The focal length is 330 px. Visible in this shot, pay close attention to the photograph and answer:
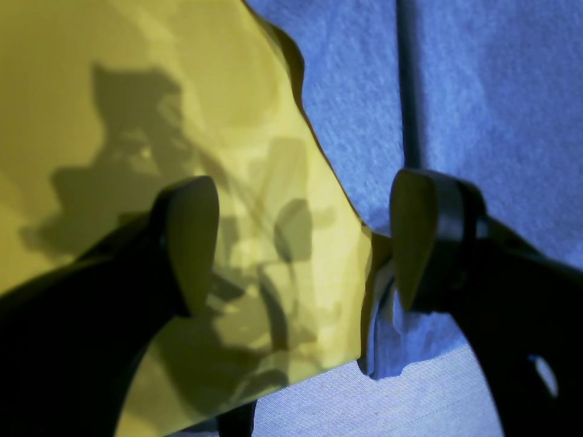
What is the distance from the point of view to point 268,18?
193 millimetres

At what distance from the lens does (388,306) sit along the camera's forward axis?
23.6 cm

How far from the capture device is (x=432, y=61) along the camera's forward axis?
215mm

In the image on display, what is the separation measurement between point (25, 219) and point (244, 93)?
14.4cm

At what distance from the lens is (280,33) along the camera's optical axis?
7.94 inches

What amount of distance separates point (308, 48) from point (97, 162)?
0.458 feet

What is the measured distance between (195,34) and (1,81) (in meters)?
0.104

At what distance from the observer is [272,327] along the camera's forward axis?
22.6cm

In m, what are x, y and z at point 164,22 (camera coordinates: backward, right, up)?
(-0.189, -0.071, 0.109)

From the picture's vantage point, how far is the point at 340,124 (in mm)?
214

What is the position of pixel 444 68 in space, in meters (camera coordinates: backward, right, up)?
(-0.218, 0.104, 0.101)

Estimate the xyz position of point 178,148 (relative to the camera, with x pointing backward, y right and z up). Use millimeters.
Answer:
(-203, -67, 42)

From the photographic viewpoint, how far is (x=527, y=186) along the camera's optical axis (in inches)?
9.64

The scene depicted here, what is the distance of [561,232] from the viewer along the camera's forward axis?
256mm

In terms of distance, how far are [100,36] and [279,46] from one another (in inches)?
3.86

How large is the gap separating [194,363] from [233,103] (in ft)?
0.548

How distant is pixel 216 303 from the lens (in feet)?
0.709
